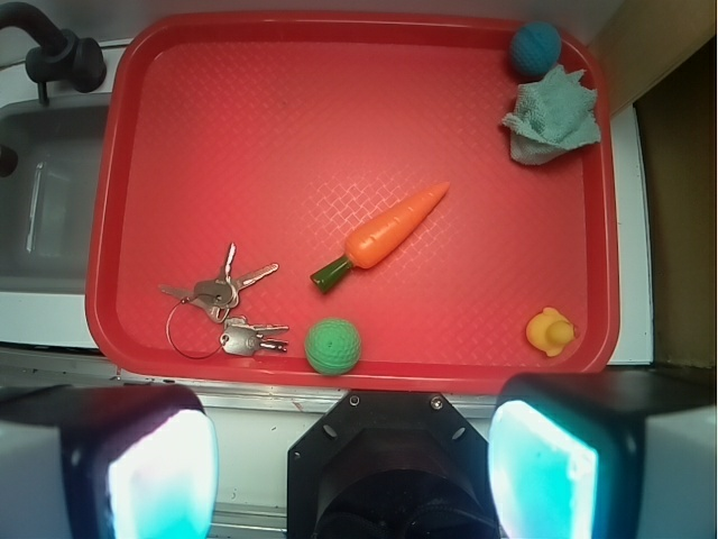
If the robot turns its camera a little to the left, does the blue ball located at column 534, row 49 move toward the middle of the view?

No

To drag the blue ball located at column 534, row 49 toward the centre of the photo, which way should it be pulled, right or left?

Left

